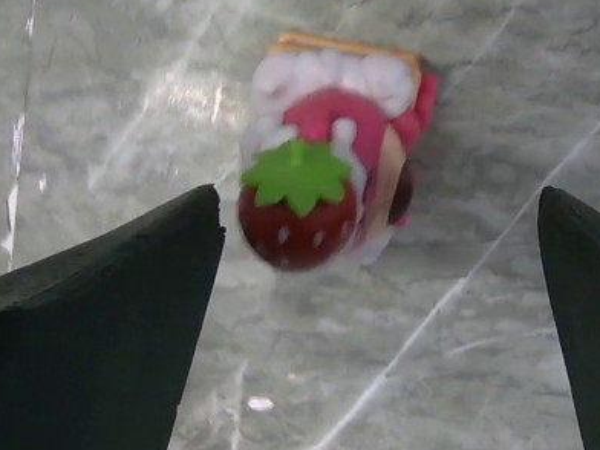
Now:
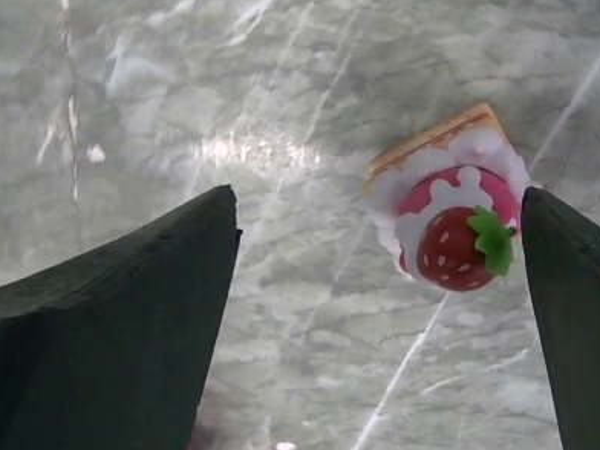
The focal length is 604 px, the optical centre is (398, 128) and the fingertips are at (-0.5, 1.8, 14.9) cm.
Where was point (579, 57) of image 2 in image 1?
out of view
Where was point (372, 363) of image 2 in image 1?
[392, 309]
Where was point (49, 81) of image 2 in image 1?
out of view
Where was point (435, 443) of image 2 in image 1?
[450, 418]
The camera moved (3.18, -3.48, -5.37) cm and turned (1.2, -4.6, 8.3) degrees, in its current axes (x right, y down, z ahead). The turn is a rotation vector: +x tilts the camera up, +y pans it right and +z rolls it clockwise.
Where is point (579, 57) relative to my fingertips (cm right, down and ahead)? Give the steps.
In image 1: out of view, so can't triangulate
Depth by eye ≈ 20.2 cm
Right of the camera = (x - centre x) · depth / focal length = (579 - 398) · 20.2 / 604 = 6.1 cm
Down from the camera = (y - centre y) · depth / focal length = (57 - 128) · 20.2 / 604 = -2.4 cm
Offset = (right, down, depth) - fingertips = (6.1, -2.4, 20.2) - (-0.5, 1.8, 14.9) = (6.6, -4.2, 5.3) cm
Between the fingers? no
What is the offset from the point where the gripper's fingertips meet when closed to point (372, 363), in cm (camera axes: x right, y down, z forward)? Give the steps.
In image 1: (392, 309)
Lens distortion: small
Corrected for the turn = (392, 309) rotated by (-1.2, 4.6, -8.3) degrees = (468, 319)
Shift in x = 468 - 372 = 96 px
Pixels from centre = 468 - 398 = 70 px
Depth = (focal length · move right - pixels from centre · move ahead) / shift = (604 · 3.18 - 70 · (-5.37)) / 96 = (1920.72 - (-375.9)) / 96 = 2296.62 / 96 = 23.9 cm
Right of the camera = (x - centre x) · depth / focal length = (372 - 398) · 23.9 / 604 = -1.0 cm
Down from the camera = (y - centre y) · depth / focal length = (363 - 128) · 23.9 / 604 = 9.3 cm
Offset = (right, down, depth) - fingertips = (-1.0, 9.3, 23.9) - (-0.5, 1.8, 14.9) = (-0.5, 7.5, 9.0) cm
Between the fingers? no
